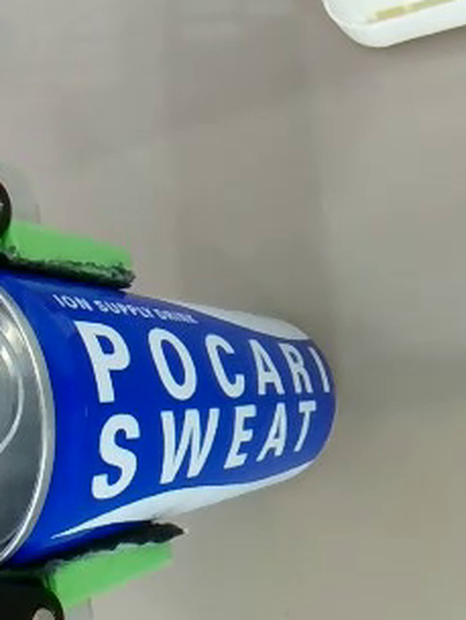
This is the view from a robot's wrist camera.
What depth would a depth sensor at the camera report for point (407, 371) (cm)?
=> The depth is 21.3 cm.
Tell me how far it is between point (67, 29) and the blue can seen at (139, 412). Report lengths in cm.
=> It's about 22.5 cm.
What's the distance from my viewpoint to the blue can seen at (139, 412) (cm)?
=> Roughly 12.2 cm from the viewpoint.
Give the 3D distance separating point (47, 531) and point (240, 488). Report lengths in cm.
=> 7.0 cm
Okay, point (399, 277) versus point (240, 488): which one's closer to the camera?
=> Point (240, 488) is closer to the camera.
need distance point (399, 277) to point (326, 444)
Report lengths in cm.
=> ~5.5 cm
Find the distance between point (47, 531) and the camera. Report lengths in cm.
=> About 10.7 cm from the camera.
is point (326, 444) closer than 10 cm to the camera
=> No.
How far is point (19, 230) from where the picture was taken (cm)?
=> Point (19, 230) sits about 11.6 cm away.
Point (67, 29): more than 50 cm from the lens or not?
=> No.
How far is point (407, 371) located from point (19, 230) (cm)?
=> I get 13.3 cm.
